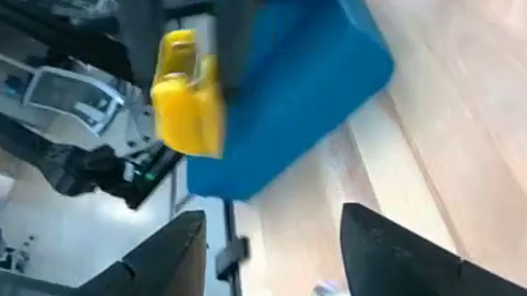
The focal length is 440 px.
How wide should I open the fingers to get around the small yellow clip-like block?
Answer:
1.8 centimeters
Length of the small yellow clip-like block?
Answer:
3.3 centimeters
Depth estimate for the small yellow clip-like block, please.
Answer:
10.9 centimeters
